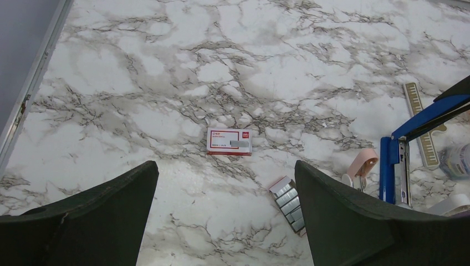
the blue stapler located at x=451, y=103 horizontal offset from tool tip = Right by 267 mm.
the blue stapler located at x=451, y=103 depth along approach from fingertips = 131 mm.
the red-and-white box located at x=229, y=141 forward separation from the fingertips along the gripper's axis = 145 mm.
